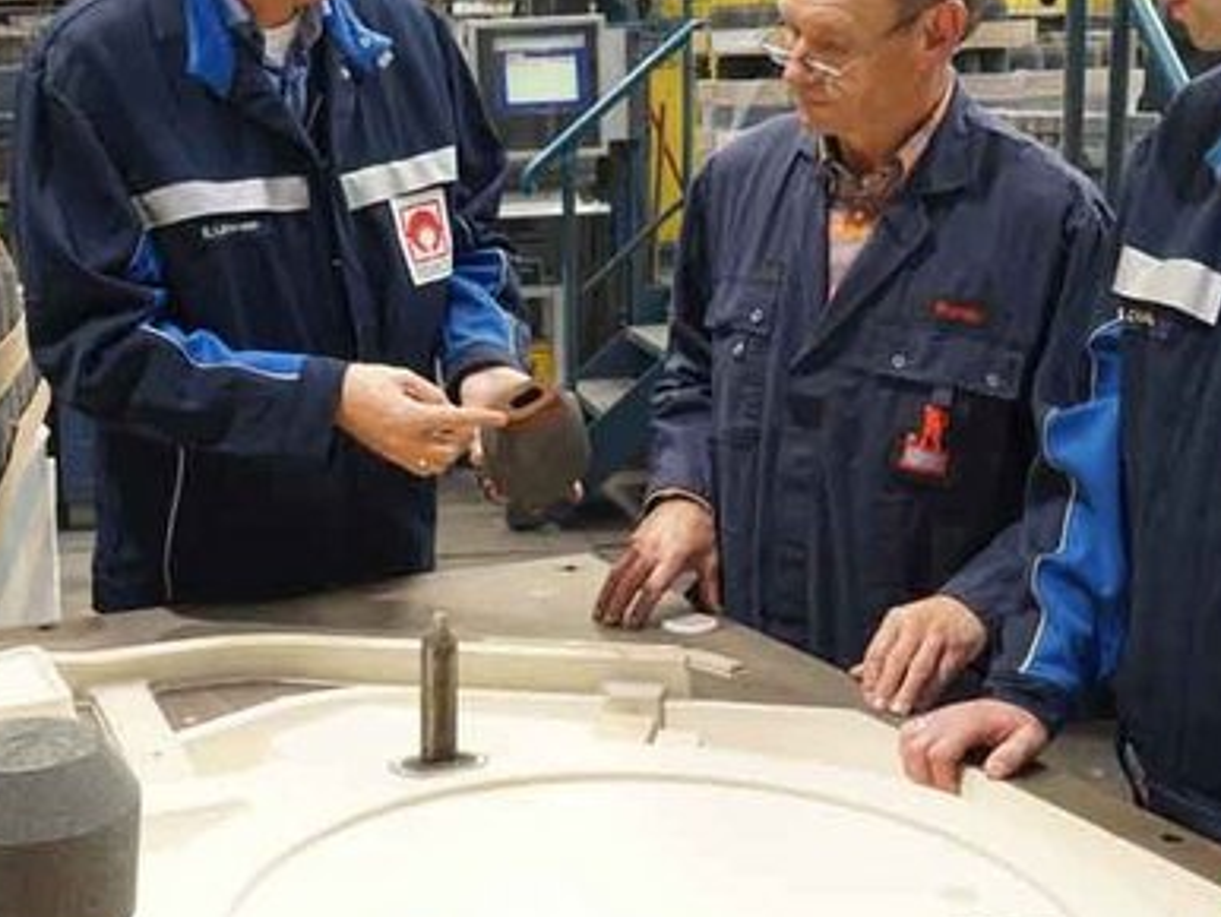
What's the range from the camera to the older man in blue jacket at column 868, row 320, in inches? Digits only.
82.3
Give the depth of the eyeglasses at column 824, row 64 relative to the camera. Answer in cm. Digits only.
210.0
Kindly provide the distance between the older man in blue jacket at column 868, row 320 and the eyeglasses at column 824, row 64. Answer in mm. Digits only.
228
